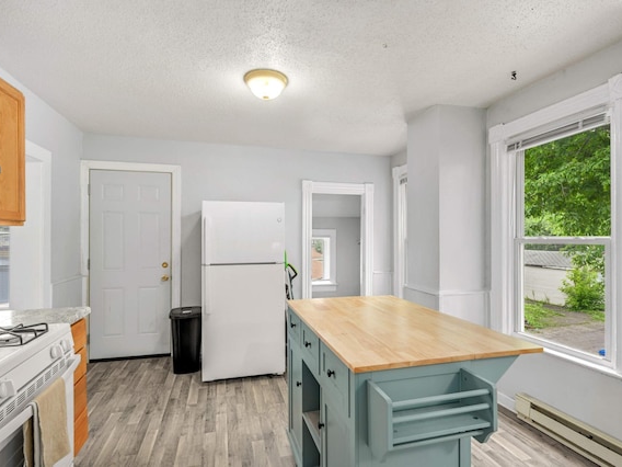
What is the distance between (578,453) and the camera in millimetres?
2108

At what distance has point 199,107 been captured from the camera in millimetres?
2916

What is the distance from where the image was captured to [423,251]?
309 centimetres

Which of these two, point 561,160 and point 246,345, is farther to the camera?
point 246,345

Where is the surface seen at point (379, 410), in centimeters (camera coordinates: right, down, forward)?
(21, 55, 108)

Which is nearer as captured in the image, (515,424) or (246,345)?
(515,424)

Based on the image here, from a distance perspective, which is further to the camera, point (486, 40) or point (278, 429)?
point (278, 429)

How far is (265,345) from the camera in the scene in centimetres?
327

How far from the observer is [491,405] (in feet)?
3.78

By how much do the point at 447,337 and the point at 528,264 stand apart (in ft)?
5.58

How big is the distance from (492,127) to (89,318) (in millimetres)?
4268

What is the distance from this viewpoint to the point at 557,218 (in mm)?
2458

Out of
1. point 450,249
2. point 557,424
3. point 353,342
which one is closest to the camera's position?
point 353,342

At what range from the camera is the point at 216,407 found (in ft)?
8.90

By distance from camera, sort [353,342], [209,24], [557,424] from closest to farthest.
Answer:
[353,342], [209,24], [557,424]

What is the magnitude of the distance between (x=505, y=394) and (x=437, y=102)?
2.37m

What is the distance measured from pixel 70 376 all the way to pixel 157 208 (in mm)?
2389

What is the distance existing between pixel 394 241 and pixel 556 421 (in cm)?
255

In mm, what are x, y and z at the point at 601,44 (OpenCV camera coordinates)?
(1673, -1088, 2023)

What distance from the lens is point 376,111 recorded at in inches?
119

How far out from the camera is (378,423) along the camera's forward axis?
1.09 meters

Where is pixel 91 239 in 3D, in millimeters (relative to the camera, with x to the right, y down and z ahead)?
(-2329, 63, 3600)

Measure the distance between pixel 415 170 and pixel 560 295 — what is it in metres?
1.48
